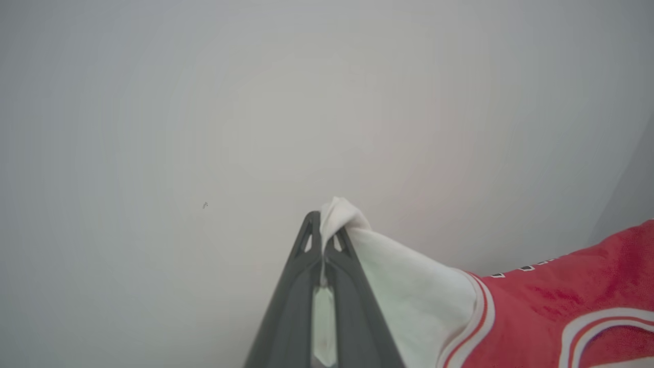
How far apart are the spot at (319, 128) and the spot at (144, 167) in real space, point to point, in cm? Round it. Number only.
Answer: 21
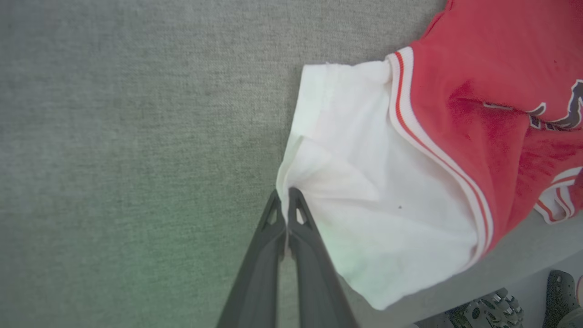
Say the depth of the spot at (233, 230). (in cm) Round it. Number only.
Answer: 12
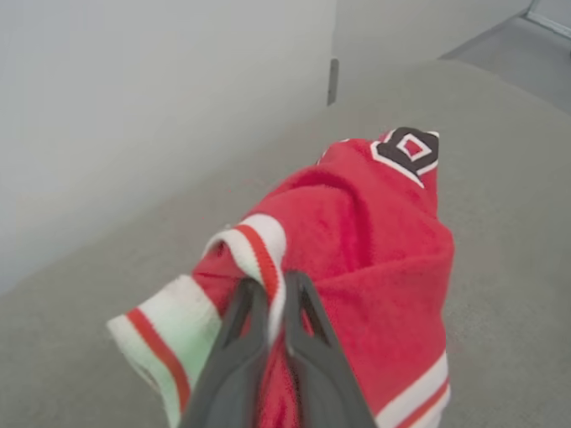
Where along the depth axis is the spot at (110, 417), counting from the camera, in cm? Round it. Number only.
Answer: 31
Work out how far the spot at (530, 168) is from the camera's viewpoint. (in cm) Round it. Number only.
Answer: 49
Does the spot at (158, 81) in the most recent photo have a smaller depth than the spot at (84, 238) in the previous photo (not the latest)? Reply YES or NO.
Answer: NO
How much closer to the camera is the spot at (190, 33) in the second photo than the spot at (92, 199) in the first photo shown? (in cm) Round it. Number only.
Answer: 18
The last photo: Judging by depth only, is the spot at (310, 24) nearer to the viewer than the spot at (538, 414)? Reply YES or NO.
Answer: NO
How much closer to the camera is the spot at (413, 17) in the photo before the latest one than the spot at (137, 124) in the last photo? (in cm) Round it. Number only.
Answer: 37
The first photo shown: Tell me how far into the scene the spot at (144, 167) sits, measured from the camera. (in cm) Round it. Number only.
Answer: 29
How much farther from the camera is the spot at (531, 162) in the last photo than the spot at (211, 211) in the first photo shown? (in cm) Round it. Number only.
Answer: 19
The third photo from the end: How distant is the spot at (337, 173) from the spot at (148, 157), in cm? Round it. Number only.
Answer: 23
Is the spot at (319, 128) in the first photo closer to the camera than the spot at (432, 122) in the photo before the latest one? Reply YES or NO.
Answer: NO
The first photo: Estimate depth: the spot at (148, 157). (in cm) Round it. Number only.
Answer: 29
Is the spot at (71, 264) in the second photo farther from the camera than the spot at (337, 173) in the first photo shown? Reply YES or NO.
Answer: NO
